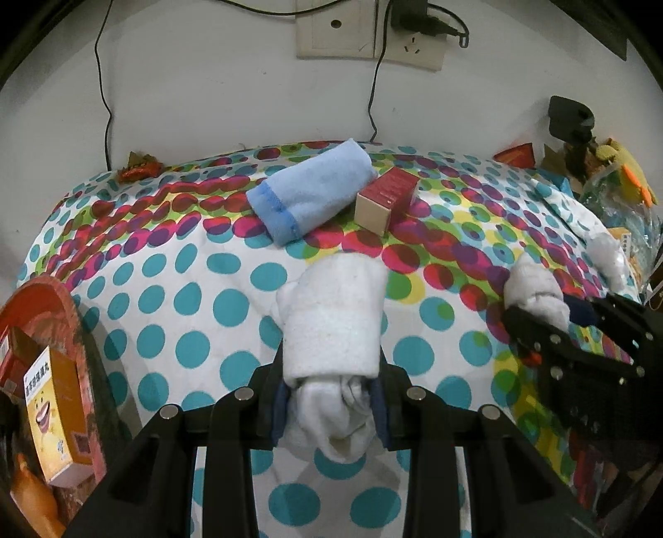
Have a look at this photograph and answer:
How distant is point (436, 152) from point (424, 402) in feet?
1.085

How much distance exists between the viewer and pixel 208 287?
155 mm

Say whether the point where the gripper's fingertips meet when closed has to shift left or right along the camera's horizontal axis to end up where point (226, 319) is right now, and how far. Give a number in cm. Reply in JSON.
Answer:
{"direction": "left", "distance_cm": 6.3}

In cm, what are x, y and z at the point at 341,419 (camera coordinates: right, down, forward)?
(0.4, 5.0, 8.2)

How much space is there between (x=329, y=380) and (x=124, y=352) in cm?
14.5

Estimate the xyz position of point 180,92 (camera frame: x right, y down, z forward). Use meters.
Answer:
(-0.178, -0.226, 0.202)

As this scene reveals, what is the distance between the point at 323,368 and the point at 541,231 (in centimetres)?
28.7

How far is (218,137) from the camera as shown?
0.867 ft

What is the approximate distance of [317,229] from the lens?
195 millimetres

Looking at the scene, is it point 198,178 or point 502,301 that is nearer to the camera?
point 502,301

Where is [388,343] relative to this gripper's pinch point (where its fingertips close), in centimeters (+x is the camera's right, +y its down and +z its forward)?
(3.4, 0.1, 0.9)

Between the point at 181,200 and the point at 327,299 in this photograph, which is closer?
the point at 327,299

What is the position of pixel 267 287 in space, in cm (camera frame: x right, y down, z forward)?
(-4.0, 0.4, 16.2)

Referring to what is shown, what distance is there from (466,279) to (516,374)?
0.259 ft

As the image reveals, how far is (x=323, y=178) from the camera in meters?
0.177

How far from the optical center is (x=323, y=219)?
0.185 meters

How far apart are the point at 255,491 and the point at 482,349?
0.500 feet

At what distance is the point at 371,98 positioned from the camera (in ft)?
0.808

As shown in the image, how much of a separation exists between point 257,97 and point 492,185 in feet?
1.001

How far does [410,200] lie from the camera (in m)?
0.201

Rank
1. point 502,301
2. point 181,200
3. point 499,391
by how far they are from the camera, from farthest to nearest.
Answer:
point 181,200 > point 502,301 > point 499,391

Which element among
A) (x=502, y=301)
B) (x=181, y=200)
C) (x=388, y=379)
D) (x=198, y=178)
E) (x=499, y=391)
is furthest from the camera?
(x=198, y=178)

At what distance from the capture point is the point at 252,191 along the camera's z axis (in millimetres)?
186

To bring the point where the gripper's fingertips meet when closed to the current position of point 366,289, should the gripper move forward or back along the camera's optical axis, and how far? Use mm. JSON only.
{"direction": "back", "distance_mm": 35}

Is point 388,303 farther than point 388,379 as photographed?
Yes

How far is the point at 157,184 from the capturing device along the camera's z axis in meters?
0.242

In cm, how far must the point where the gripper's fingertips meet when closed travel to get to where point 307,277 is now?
4.6
